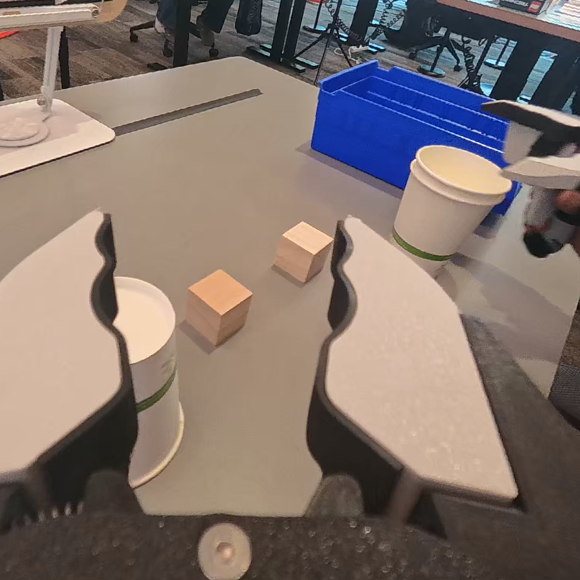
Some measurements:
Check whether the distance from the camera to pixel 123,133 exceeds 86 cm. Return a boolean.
False
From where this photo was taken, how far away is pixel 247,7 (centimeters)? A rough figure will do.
Roughly 320 cm
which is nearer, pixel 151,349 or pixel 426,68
Pixel 151,349
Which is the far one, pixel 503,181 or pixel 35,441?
Pixel 503,181
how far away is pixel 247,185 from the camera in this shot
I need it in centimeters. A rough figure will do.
Roughly 56 cm
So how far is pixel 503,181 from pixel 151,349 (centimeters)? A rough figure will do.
Roughly 38 cm
